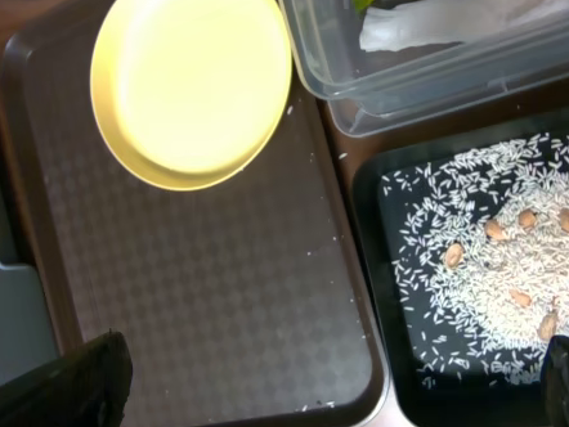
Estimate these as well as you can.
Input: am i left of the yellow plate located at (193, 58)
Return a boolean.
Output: False
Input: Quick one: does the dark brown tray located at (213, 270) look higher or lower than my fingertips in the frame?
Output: Higher
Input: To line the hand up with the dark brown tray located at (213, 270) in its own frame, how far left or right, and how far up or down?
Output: 10.1 cm to the left; 11.5 cm down
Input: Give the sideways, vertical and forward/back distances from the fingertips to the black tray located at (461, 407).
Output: 9.1 cm to the right; 17.3 cm down; 14.1 cm forward
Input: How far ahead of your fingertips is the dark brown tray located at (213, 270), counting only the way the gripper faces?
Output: Approximately 22.9 cm
